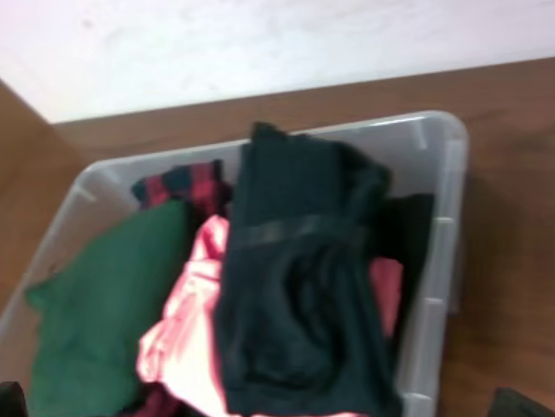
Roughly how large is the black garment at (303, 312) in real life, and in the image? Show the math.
Actual span ≈ 17.5 cm
Edges: (298, 136), (306, 415)
Span in pixels = √((306 - 298)² + (415 - 136)²) = 279 px
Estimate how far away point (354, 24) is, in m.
0.496
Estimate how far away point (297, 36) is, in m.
0.540
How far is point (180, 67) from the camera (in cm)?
67.2
